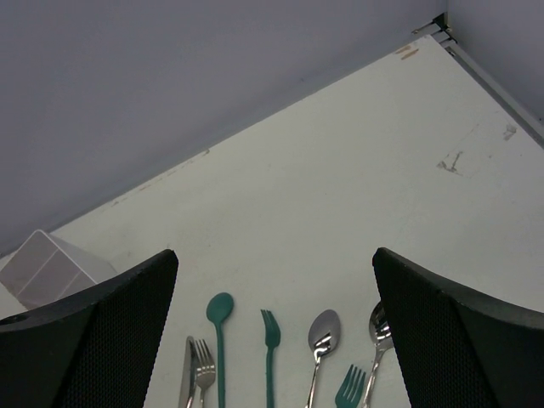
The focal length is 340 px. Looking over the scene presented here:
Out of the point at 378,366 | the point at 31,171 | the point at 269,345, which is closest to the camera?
the point at 378,366

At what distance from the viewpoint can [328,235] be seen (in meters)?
0.45

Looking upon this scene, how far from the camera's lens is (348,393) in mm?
349

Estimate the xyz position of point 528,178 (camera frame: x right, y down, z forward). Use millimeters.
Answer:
(287, -36, 380)

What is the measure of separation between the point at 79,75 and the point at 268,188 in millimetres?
353

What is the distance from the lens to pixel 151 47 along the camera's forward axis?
1.709ft

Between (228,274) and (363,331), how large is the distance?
0.21 m

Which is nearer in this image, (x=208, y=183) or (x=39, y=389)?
(x=39, y=389)

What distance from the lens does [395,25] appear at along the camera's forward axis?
1.904ft

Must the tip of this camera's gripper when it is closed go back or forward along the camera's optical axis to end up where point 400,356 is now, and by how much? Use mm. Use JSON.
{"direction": "back", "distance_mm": 30}

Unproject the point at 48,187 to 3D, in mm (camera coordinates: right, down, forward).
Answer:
(-489, -46, 700)

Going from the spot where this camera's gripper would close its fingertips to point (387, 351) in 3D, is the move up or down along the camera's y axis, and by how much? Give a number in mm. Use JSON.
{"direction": "down", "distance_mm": 134}

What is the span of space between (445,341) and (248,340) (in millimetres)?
376

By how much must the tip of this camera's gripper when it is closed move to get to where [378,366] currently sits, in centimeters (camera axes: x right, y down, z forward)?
(10.7, 14.9, 20.3)

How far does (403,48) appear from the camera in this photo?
0.56 metres

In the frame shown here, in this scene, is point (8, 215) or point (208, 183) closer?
point (208, 183)

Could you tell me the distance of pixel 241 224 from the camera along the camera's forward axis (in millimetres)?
526

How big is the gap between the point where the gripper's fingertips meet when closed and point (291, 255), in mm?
317

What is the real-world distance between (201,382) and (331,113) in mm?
448

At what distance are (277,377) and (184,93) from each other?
486 millimetres

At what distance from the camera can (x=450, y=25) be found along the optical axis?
56.8 cm

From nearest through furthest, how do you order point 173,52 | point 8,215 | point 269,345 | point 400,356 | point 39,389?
1. point 39,389
2. point 400,356
3. point 269,345
4. point 173,52
5. point 8,215

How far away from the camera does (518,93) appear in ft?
1.48

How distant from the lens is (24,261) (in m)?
0.52

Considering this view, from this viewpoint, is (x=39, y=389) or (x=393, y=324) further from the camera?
(x=393, y=324)

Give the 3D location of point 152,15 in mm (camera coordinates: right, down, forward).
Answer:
(-186, -284, 486)

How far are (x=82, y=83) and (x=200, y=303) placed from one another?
405mm
